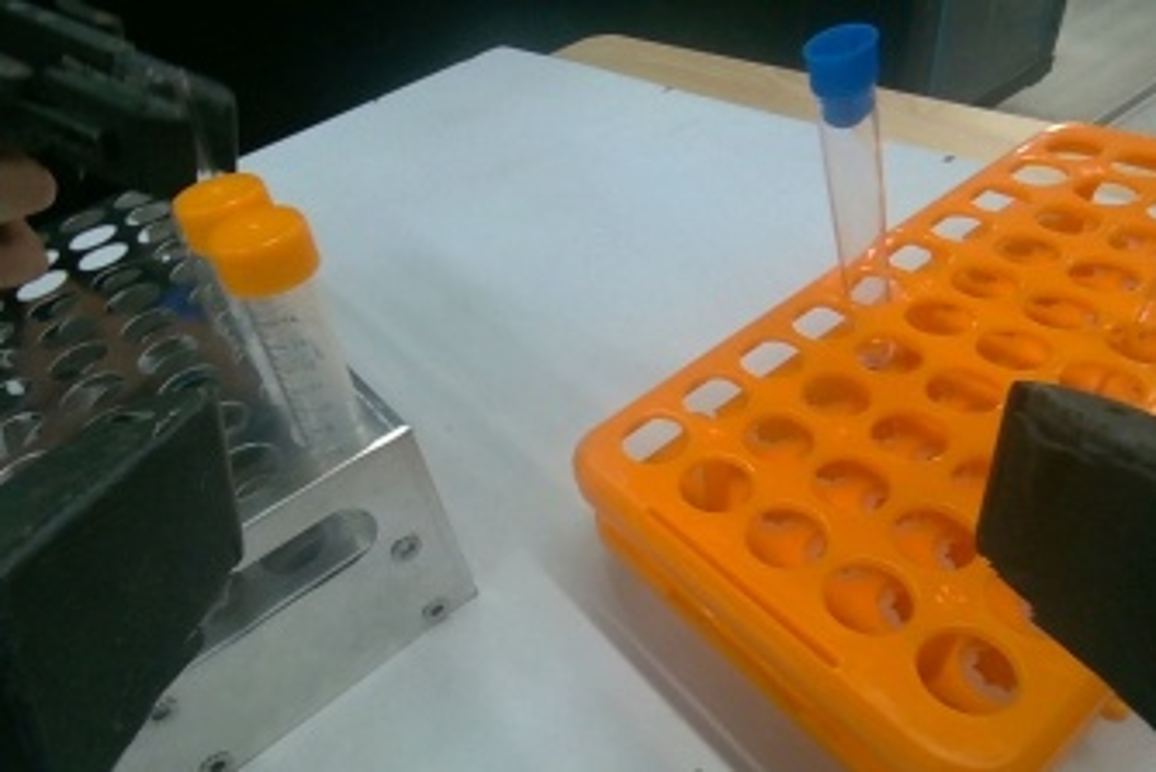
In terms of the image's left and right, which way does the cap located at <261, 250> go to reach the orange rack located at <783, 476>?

right

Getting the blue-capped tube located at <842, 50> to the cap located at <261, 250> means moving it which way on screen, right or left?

left

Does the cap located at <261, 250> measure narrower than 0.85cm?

nope

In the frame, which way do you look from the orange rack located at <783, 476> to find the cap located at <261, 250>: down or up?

up

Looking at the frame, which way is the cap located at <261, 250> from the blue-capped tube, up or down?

down

